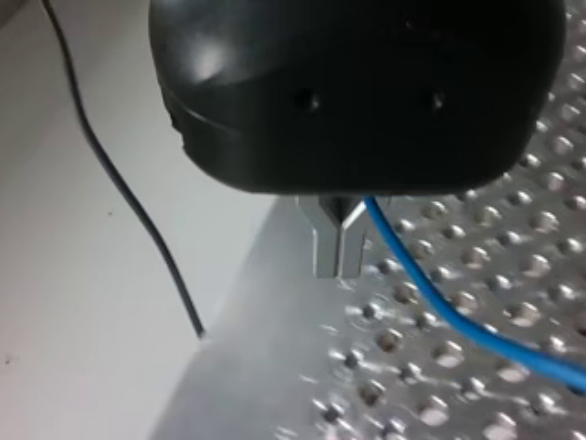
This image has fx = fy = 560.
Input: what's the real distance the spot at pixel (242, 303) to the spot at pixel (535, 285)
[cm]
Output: About 10.9 centimetres, straight-line.
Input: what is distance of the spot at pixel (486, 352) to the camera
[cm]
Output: Estimated at 18.1 centimetres.
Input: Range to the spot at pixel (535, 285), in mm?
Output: The depth is 191 millimetres.
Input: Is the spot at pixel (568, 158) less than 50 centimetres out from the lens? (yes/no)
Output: Yes.
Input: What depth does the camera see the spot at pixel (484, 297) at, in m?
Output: Approximately 0.194 metres.
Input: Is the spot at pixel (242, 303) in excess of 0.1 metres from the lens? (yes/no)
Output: Yes.
